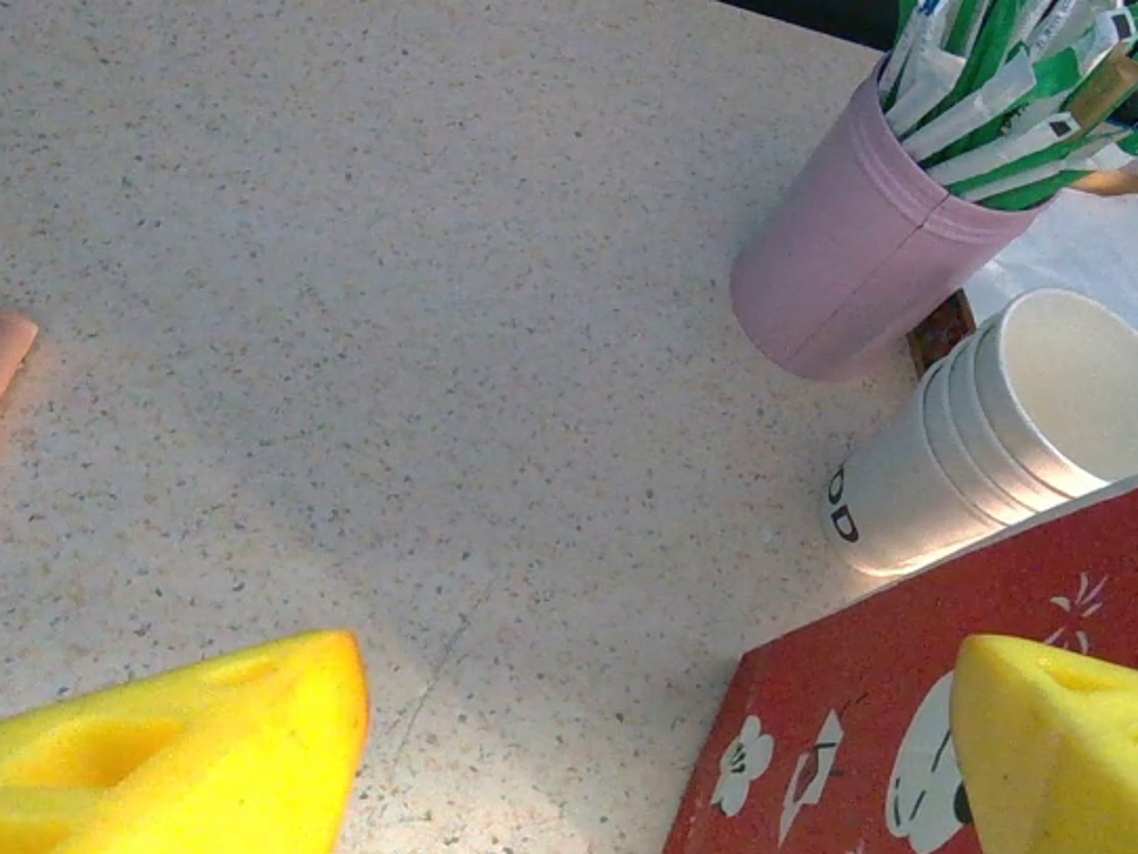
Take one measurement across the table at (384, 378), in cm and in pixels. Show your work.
Actual size ≈ 44.8 cm
Endpoints: (24, 378), (907, 378)
Size in the image = 907 - 24 = 883 px
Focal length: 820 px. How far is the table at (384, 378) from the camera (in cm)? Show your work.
Depth = focal length · actual size / size in the image = 820 · 44.8 / 883 = 41.6 cm
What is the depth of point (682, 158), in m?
0.53
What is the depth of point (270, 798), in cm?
7.2
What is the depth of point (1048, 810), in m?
0.07
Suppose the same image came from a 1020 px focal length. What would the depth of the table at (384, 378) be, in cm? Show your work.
Depth = focal length · actual size / size in the image = 1020 · 44.8 / 883 = 51.8 cm
